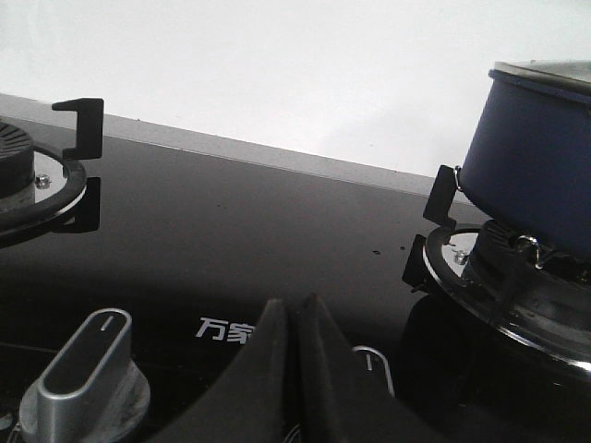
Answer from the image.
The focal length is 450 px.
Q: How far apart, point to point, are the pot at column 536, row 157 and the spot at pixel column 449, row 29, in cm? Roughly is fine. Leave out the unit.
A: 31
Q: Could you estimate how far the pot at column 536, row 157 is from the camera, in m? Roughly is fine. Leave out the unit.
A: 0.26
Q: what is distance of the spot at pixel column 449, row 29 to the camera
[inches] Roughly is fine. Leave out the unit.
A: 20
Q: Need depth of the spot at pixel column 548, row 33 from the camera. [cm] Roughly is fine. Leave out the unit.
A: 52
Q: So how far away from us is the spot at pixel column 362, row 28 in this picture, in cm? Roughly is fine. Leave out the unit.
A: 51
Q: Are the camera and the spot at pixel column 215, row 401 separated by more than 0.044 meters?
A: yes
